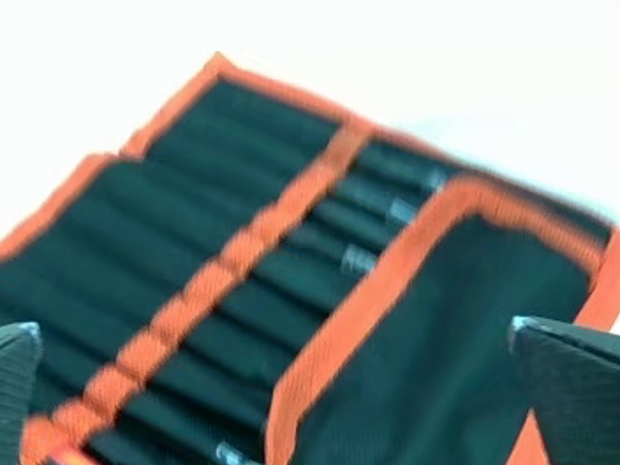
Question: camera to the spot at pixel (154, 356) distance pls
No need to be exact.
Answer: 178 millimetres

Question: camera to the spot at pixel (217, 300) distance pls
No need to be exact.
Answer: 193 millimetres

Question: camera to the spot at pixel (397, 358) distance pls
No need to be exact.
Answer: 186 millimetres

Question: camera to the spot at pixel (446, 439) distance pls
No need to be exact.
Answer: 171 millimetres

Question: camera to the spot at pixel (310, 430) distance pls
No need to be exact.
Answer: 167 millimetres

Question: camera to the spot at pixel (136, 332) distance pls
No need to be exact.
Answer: 184 millimetres

